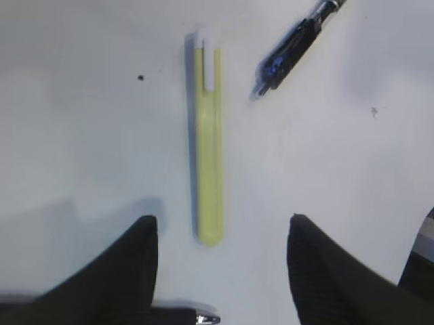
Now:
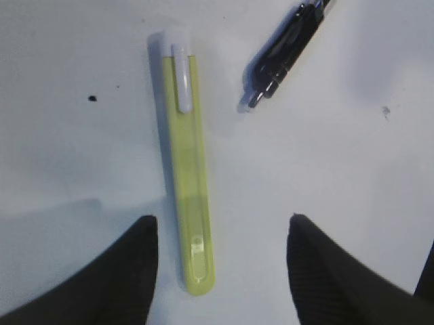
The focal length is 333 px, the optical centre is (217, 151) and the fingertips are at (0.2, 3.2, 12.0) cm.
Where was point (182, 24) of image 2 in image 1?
[211, 26]
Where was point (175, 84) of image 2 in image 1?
[203, 68]
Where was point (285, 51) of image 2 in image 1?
[289, 53]
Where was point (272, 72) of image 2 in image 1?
[279, 68]
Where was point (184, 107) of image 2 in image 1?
[208, 86]
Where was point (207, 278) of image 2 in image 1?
[217, 232]
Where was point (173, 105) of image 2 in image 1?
[200, 85]
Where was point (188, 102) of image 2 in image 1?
[212, 84]
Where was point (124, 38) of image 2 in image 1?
[168, 34]
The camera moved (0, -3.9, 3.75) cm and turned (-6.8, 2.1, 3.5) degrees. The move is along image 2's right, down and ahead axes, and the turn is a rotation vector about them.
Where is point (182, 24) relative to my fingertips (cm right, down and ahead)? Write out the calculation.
Same point in image 1: (211, 26)
Lens distortion: small
With the camera's turn undone = (211, 26) rotated by (6.8, -2.1, -3.5) degrees = (189, -21)
Disparity in y = -21 - 24 = -45 px
Pixels from centre = -21 - 151 = -172 px
Depth = (focal length * move down - pixels from centre * move ahead) / disparity = (333 * (-3.9) - (-172) * 3.75) / (-45) = (-1298.7 - (-645)) / (-45) = -653.7 / (-45) = 14.5 cm
Right of the camera = (x - centre x) * depth / focal length = (182 - 217) * 14.5 / 333 = -1.5 cm
Down from the camera = (y - centre y) * depth / focal length = (24 - 151) * 14.5 / 333 = -5.5 cm
Offset = (right, down, depth) - fingertips = (-1.5, -5.5, 14.5) - (0.2, 3.2, 12.0) = (-1.7, -8.7, 2.5) cm
Between the fingers? no
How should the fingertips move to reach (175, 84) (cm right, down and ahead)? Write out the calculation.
Same point in image 1: (203, 68)
Lens distortion: small
With the camera's turn undone = (203, 68) rotated by (6.8, -2.1, -3.5) degrees = (183, 26)
Disparity in y = 26 - 84 = -58 px
Pixels from centre = 26 - 151 = -125 px
Depth = (focal length * move down - pixels from centre * move ahead) / disparity = (333 * (-3.9) - (-125) * 3.75) / (-58) = (-1298.7 - (-468.75)) / (-58) = -829.95 / (-58) = 14.3 cm
Right of the camera = (x - centre x) * depth / focal length = (175 - 217) * 14.3 / 333 = -1.8 cm
Down from the camera = (y - centre y) * depth / focal length = (84 - 151) * 14.3 / 333 = -2.9 cm
Offset = (right, down, depth) - fingertips = (-1.8, -2.9, 14.3) - (0.2, 3.2, 12.0) = (-2.0, -6.1, 2.3) cm
Between the fingers? no
